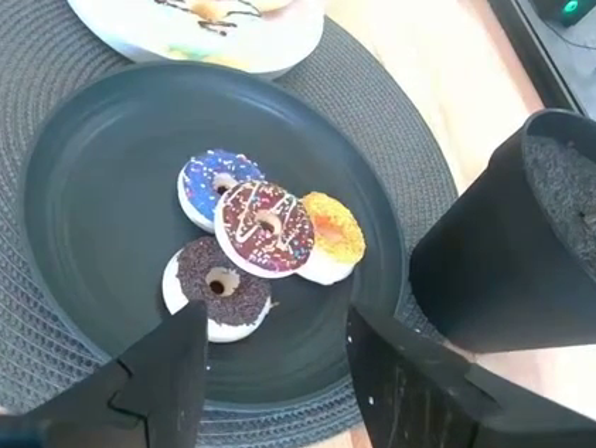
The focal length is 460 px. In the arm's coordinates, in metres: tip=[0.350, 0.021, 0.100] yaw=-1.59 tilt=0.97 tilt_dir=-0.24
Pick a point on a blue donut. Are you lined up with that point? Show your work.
Blue donut: pixel (217, 163)
Going straight down, the gripper lands at: (183, 432)
Gap right in the image ≈ 0.003 m
Gap up in the image ≈ 0.131 m
Image right, in the arm's axes = (cos(yaw), sin(yaw)) = (cos(-1.59), sin(-1.59)) = (-0.019, -1.000)
Image up, in the arm's axes = (-sin(yaw), cos(yaw)) = (1.000, -0.019)
Move = gap right * image right + gap up * image up = 0.003 * (-0.019, -1.000) + 0.131 * (1.000, -0.019) = (0.131, -0.005) m
New position = tip + move = (0.350, 0.021) + (0.131, -0.005) = (0.481, 0.016) m
Length of the move = sqrt(0.131^2 + (-0.005)^2) = 0.131 m
Lined up (within 0.02 m)? 0.131 >= 0.02, so no
